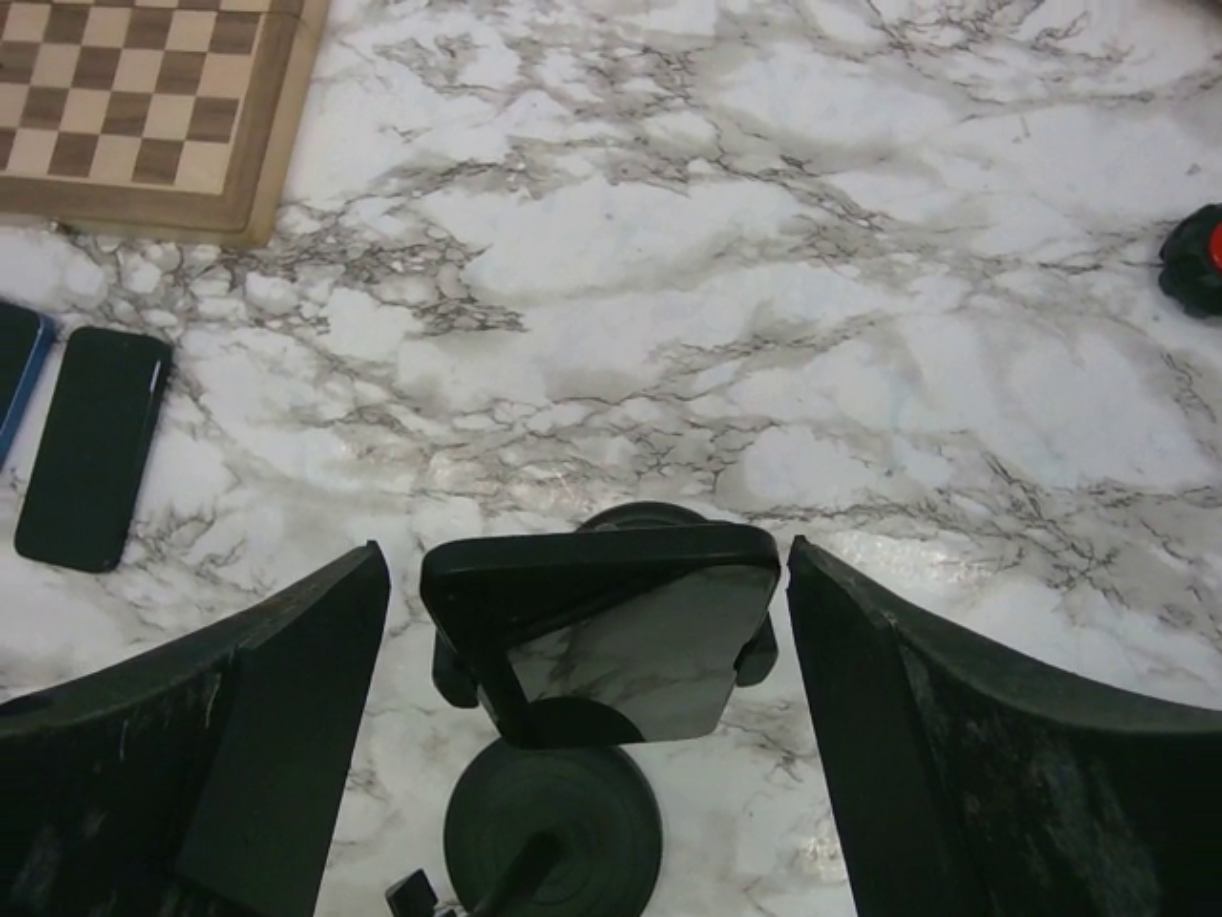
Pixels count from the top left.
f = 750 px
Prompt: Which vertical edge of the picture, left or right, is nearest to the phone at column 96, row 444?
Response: left

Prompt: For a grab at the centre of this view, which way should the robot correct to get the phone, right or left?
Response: left

